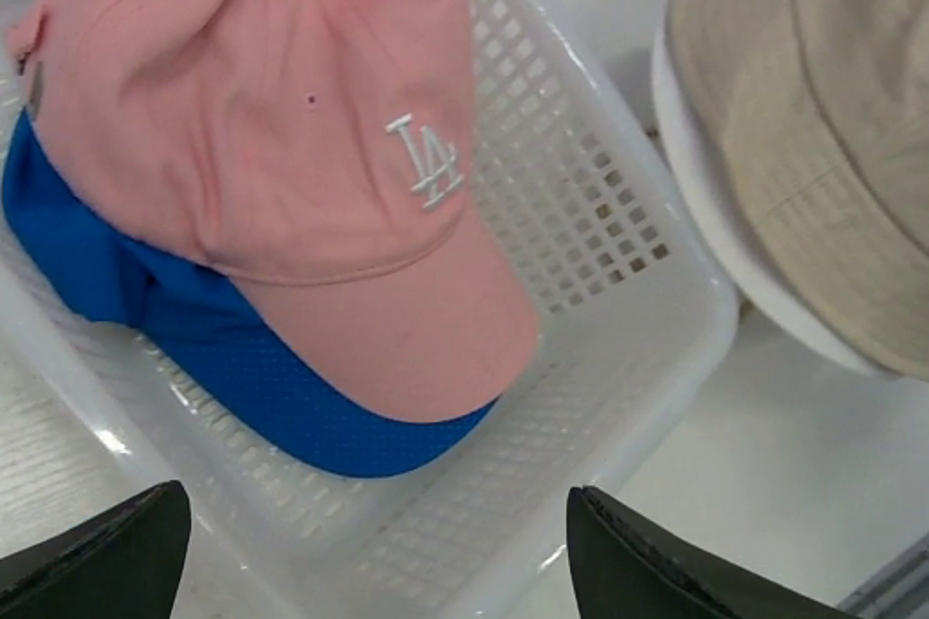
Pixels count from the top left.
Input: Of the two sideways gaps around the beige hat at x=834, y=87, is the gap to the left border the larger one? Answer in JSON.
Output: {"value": "yes"}
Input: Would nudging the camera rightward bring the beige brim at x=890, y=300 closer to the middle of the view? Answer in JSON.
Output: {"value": "yes"}
